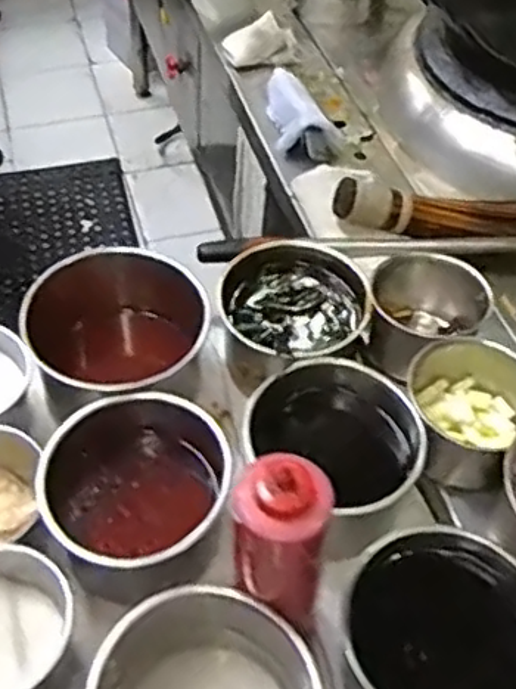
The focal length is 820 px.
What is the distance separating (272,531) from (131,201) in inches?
72.06

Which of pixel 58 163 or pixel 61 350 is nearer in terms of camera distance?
pixel 61 350

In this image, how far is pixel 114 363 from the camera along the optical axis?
0.903m

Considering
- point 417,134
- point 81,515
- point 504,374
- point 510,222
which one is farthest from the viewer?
point 417,134

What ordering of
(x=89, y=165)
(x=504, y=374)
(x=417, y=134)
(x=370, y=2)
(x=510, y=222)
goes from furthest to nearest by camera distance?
(x=89, y=165)
(x=370, y=2)
(x=417, y=134)
(x=510, y=222)
(x=504, y=374)

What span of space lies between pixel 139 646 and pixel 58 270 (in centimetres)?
36.9

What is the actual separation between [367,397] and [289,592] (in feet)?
0.631

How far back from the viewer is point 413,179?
3.803 feet

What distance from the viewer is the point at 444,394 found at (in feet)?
2.677

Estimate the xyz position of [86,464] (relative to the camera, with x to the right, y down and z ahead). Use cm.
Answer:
(-15.0, 10.3, 73.0)

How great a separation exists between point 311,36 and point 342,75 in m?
0.112

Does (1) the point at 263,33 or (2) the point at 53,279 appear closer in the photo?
(2) the point at 53,279

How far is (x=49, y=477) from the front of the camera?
2.351 feet

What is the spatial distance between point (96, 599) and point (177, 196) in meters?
1.728

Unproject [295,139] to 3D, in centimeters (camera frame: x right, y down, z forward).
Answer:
(5.0, -26.9, 106.3)

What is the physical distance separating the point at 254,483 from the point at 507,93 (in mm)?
757

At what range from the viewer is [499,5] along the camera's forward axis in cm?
116.6

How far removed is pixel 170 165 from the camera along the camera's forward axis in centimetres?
236.4

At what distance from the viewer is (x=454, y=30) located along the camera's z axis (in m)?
1.072

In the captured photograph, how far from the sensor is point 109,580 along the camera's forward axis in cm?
71.5

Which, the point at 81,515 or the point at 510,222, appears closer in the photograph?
the point at 81,515

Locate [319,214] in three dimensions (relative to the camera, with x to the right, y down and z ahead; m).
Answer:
(0.074, -0.158, 0.992)

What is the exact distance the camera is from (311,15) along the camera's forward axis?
4.619ft
